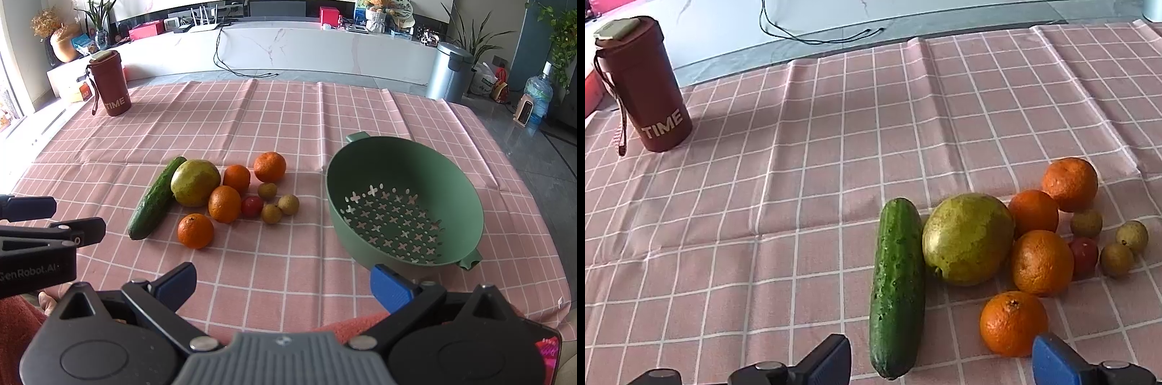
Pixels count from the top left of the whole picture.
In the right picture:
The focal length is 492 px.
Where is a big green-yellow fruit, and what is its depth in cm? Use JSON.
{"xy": [967, 238], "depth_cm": 31.8}
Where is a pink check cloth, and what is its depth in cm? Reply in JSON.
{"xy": [779, 183], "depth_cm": 45.2}
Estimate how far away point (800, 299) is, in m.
0.357
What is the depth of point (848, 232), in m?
0.399
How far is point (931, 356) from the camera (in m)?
0.316
